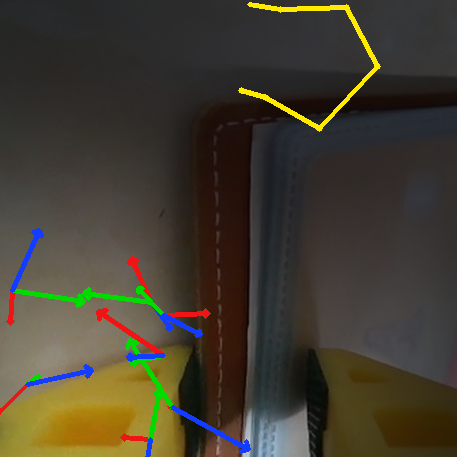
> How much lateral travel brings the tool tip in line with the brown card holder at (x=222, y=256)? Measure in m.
Left 0.005 m.
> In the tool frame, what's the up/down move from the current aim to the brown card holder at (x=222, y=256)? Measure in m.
Up 0.024 m.
